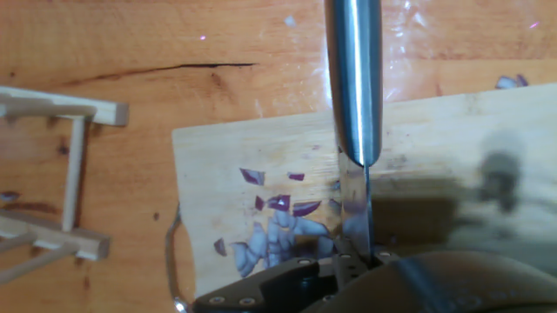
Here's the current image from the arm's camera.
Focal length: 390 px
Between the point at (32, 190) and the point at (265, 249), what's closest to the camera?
the point at (265, 249)

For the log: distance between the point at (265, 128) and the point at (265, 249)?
100 mm

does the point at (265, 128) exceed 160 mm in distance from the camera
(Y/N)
Y

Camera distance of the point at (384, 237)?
312 mm

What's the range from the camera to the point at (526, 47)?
300 mm

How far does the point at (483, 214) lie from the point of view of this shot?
299 mm

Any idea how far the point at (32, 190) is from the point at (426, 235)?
359 mm

